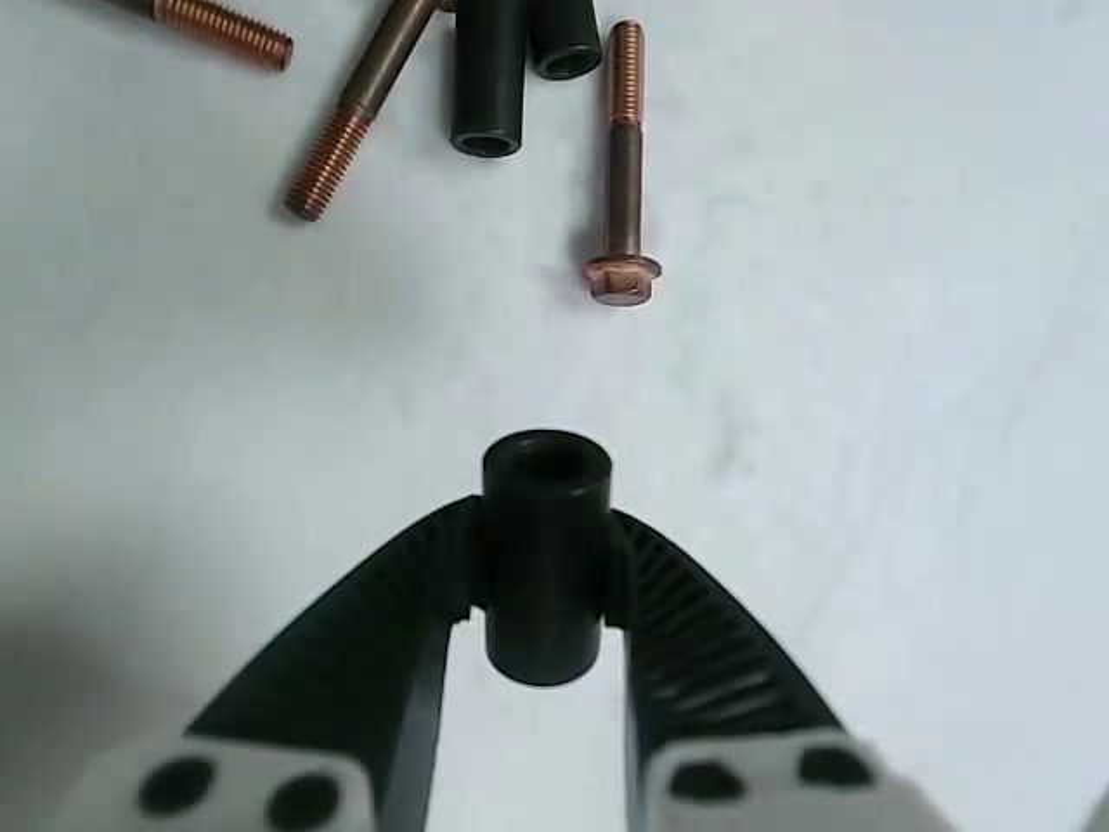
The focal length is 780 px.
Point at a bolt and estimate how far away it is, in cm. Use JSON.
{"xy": [624, 165], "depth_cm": 20.4}
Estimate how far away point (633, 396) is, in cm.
21.2
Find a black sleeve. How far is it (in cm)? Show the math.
Location: (546, 555)
Endpoints: (551, 430), (551, 685)
Apparent size = 685 - 430 = 255 px
Physical size ≈ 4.3 cm
Distance from the camera = focal length × physical size / apparent size = 780 × 4.3 / 255 = 13.2 cm
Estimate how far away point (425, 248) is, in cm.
20.1
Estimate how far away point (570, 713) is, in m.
0.206
